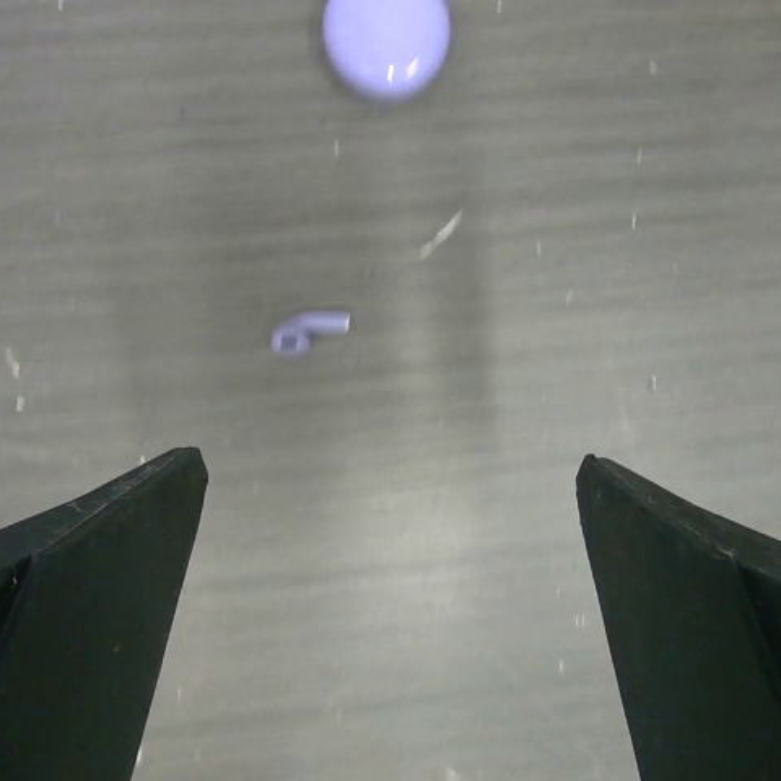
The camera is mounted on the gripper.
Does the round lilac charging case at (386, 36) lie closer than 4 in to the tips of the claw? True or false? false
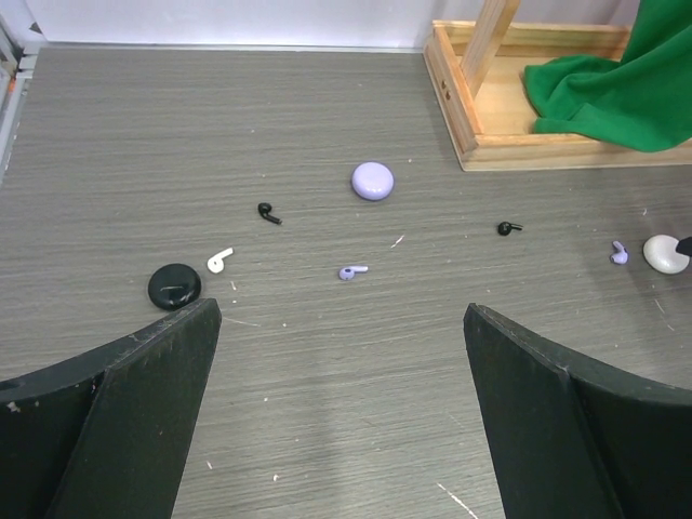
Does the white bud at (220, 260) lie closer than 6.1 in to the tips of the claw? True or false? false
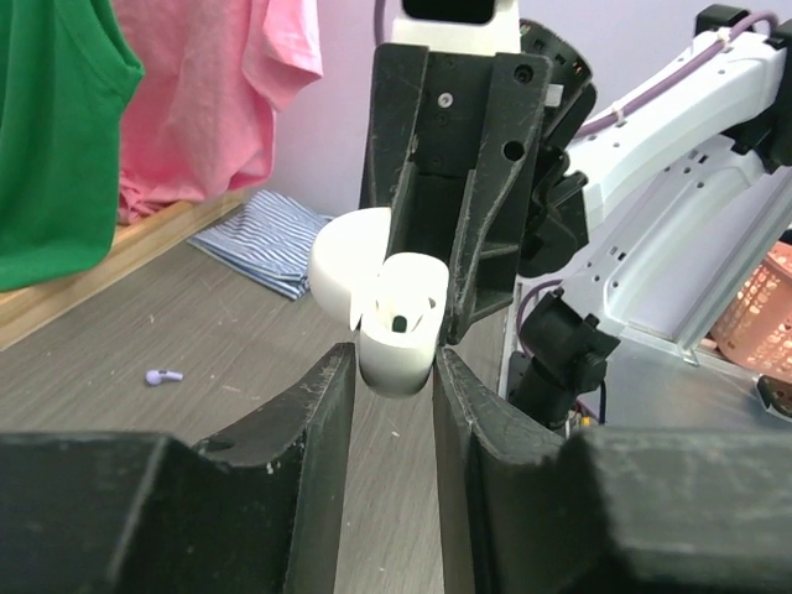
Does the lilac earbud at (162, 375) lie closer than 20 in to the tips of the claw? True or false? true
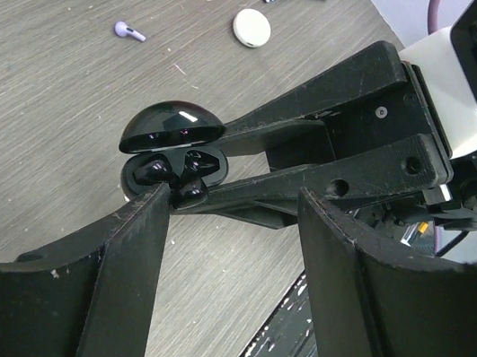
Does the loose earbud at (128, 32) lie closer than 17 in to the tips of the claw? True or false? true
